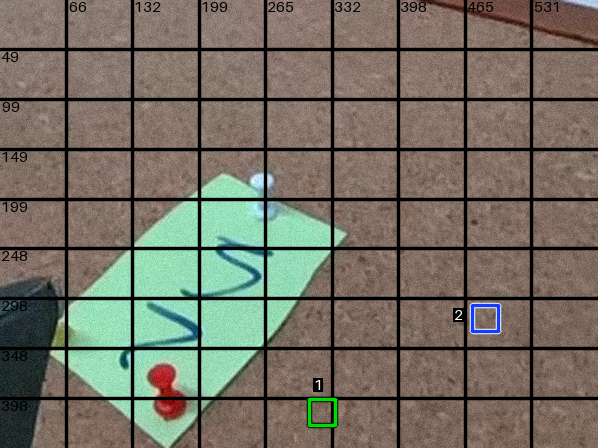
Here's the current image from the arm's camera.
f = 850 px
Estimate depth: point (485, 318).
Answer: ~208 mm.
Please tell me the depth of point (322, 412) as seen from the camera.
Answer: ~195 mm.
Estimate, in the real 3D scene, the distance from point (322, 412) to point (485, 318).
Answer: ~47 mm.
